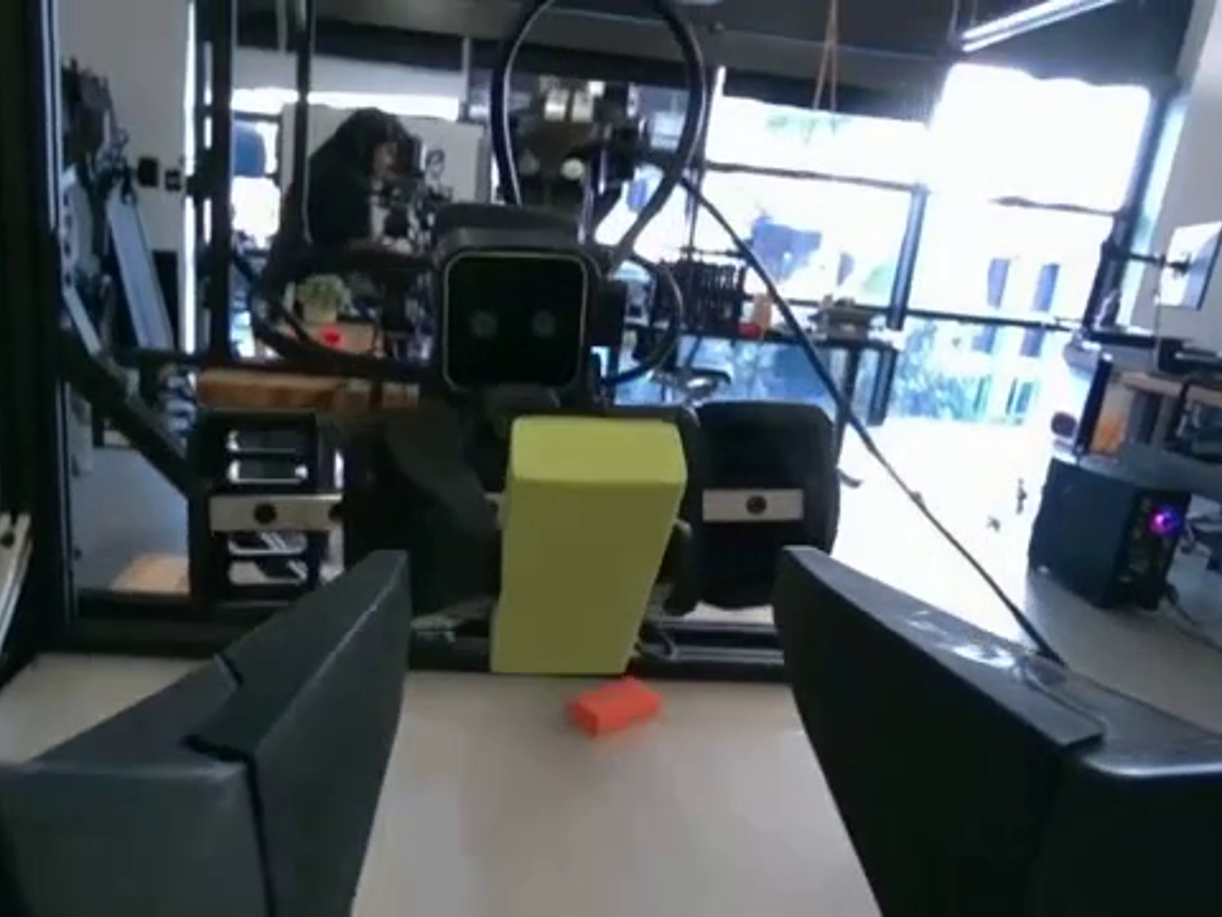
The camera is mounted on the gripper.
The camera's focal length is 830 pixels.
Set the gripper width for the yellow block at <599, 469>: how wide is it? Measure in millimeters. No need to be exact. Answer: ~29 millimetres
